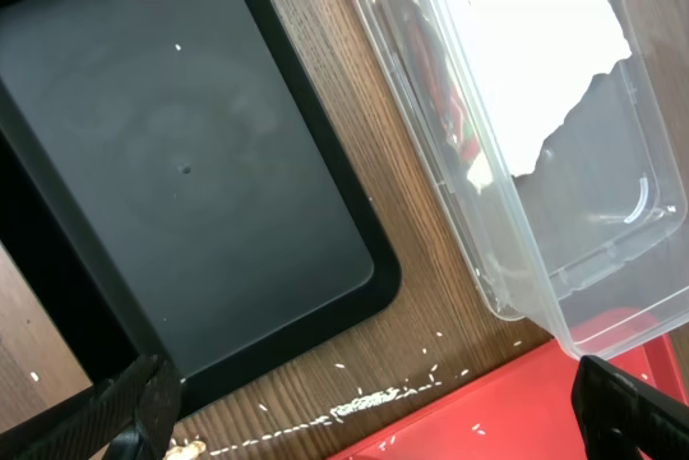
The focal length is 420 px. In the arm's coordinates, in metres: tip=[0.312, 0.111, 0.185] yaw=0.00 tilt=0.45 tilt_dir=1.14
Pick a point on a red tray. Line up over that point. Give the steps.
Red tray: at (516, 415)
Where the gripper would land: (317, 264)
Gap right in the picture ≈ 0.157 m
Gap up in the picture ≈ -0.123 m
Picture right, in the arm's axes = (cos(yaw), sin(yaw)) = (cos(0.00), sin(0.00)) = (1.000, 0.000)
Picture up, in the arm's axes = (-sin(yaw), cos(yaw)) = (0.000, 1.000)
Move = gap right × picture right + gap up × picture up = 0.157 × (1.000, 0.000) + (-0.123) × (0.000, 1.000) = (0.157, -0.123) m
Goal = tip + move = (0.312, 0.111) + (0.157, -0.123) = (0.469, -0.012) m
Length of the move = √(0.157² + (-0.123)²) = 0.199 m
Lined up before the move (within 0.02 m)? 0.199 ≥ 0.02, so no
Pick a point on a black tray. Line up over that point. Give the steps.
Black tray: at (184, 192)
Where the gripper would land: (317, 264)
Gap right in the picture ≈ -0.086 m
Gap up in the picture ≈ 0.048 m
Picture right, in the arm's axes = (cos(yaw), sin(yaw)) = (cos(0.00), sin(0.00)) = (1.000, 0.000)
Picture up, in the arm's axes = (-sin(yaw), cos(yaw)) = (0.000, 1.000)
Move = gap right × picture right + gap up × picture up = -0.086 × (1.000, 0.000) + 0.048 × (0.000, 1.000) = (-0.086, 0.048) m
Goal = tip + move = (0.312, 0.111) + (-0.086, 0.048) = (0.226, 0.159) m
Length of the move = √((-0.086)² + 0.048²) = 0.098 m
Lined up before the move (within 0.02 m)? 0.098 ≥ 0.02, so no
